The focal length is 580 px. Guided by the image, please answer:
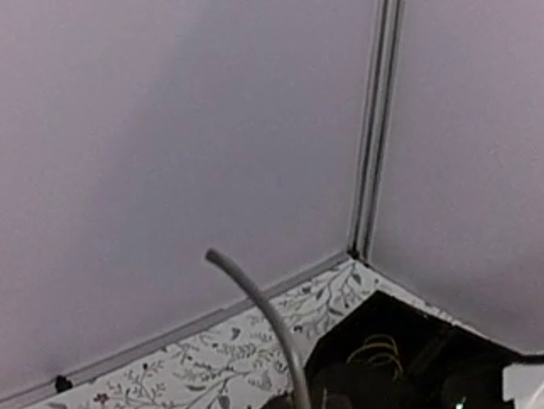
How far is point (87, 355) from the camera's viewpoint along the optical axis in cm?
74.3

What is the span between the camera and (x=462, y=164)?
84.4cm

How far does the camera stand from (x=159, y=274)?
2.530 ft

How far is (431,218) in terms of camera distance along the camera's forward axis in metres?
0.920

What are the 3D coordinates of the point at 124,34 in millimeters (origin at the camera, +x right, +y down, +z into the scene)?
(-161, -180, 589)

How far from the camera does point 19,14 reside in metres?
0.503

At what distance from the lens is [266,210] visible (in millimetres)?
861

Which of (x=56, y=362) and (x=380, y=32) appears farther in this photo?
(x=380, y=32)

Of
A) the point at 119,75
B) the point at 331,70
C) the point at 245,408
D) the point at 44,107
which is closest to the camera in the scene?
the point at 44,107

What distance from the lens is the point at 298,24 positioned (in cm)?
74.7

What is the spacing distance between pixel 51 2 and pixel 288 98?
0.371 meters

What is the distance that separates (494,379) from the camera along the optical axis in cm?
39.9

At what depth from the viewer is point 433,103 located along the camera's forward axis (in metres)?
0.850

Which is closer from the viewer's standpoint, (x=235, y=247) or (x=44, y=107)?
(x=44, y=107)

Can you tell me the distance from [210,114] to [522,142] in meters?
0.432

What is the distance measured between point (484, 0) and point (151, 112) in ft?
1.566

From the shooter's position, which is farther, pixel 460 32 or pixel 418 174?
pixel 418 174

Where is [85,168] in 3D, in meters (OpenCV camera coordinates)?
(-0.211, -0.037, 0.627)

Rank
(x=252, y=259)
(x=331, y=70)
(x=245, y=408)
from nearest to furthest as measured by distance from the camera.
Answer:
(x=245, y=408) < (x=331, y=70) < (x=252, y=259)

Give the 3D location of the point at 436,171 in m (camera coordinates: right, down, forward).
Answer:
(0.260, -0.049, 0.884)

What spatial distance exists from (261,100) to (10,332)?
441 millimetres

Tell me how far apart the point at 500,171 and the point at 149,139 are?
0.495m

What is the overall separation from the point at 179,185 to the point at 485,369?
0.450 m
